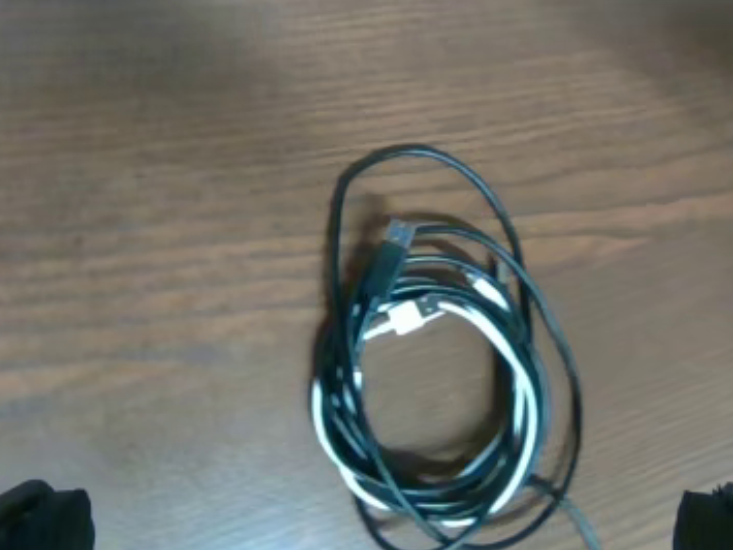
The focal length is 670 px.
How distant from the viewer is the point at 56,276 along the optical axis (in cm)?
31.2

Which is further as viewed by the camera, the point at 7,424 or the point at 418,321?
the point at 418,321

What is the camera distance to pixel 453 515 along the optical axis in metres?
0.332

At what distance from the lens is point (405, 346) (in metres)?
0.357

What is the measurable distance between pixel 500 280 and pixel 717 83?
23.1 cm

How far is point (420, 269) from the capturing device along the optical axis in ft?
1.197

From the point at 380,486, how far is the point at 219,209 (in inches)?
6.21

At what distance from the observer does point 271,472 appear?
325mm

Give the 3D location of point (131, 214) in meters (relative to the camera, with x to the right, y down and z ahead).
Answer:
(-0.113, -0.029, 0.327)

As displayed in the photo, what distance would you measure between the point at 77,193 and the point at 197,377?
0.340 ft

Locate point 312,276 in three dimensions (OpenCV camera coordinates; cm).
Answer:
(-2.7, 0.1, 34.9)

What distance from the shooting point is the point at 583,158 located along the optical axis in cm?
41.4

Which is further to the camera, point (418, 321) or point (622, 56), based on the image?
point (622, 56)

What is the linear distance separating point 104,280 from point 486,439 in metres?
0.212

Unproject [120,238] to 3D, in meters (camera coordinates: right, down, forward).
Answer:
(-0.117, -0.017, 0.323)

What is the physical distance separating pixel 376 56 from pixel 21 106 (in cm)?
18.5

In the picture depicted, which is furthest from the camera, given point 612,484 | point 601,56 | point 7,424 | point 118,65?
point 601,56

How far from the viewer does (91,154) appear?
0.326m

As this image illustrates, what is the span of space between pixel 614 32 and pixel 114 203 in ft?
1.087

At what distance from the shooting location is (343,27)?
379mm

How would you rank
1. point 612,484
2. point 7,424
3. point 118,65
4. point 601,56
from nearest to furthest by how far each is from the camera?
point 7,424 < point 118,65 < point 612,484 < point 601,56

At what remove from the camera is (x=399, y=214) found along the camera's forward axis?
0.369 m
